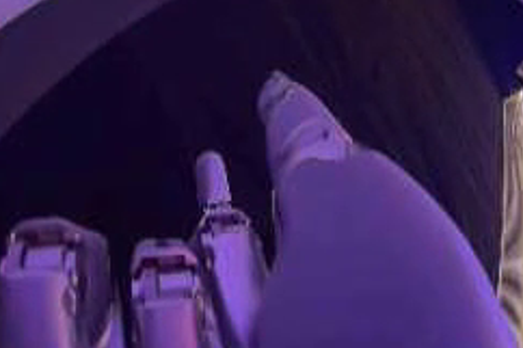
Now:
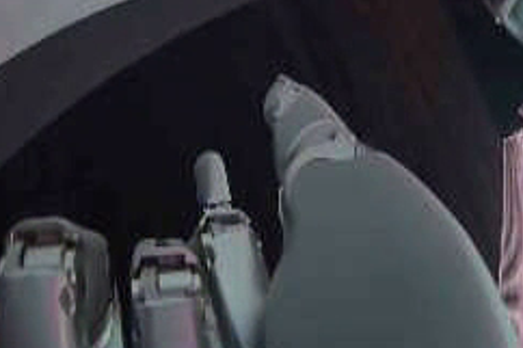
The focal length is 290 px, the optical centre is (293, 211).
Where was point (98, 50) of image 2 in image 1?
[85, 19]
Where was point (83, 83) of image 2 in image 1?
[72, 53]
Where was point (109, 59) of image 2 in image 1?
[96, 28]
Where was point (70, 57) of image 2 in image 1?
[57, 27]
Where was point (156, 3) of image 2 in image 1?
out of view
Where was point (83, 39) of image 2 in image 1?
[69, 8]
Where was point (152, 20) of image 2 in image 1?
out of view
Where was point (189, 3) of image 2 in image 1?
out of view
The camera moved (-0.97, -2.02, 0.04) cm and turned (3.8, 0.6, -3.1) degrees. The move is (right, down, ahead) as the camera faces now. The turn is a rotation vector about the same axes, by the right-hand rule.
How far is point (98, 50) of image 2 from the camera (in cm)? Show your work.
In image 1: (85, 19)
Lens distortion: too large to triangulate
Depth by eye ≈ 19.3 cm
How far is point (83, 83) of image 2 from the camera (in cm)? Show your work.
In image 1: (72, 53)
Lens distortion: too large to triangulate
Depth by eye ≈ 20.5 cm
